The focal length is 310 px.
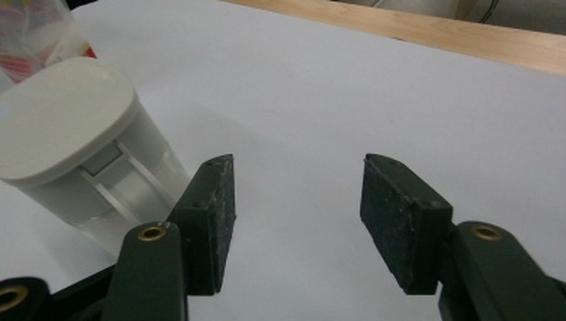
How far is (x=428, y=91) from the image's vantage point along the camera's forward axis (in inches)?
10.97

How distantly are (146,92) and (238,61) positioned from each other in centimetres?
10.9

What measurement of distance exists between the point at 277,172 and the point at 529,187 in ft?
0.558

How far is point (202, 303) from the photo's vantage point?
0.631 feet

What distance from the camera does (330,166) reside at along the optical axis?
0.798ft

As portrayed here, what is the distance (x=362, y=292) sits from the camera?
0.595 feet

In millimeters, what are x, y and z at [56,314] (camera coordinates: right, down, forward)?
(-42, 29, 57)

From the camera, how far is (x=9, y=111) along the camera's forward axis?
156 mm

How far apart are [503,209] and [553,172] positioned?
4.8 centimetres

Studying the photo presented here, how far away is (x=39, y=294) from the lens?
5.3cm

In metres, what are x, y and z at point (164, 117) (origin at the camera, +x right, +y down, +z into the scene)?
(-0.120, -0.044, 0.314)

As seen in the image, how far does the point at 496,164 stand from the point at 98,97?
0.250 m

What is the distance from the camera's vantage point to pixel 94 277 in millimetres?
65

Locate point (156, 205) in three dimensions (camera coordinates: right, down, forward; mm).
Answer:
(-62, 22, 150)

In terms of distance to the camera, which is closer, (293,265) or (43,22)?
(293,265)

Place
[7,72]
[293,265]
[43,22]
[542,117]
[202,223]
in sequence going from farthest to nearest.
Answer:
[7,72] → [43,22] → [542,117] → [293,265] → [202,223]

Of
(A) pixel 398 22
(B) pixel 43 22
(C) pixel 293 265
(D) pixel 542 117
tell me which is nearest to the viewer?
(C) pixel 293 265

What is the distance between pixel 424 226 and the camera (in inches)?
2.85

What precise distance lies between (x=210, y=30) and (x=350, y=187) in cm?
30.3

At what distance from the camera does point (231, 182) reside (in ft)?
0.336

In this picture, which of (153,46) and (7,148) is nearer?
(7,148)

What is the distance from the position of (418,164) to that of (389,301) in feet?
0.334
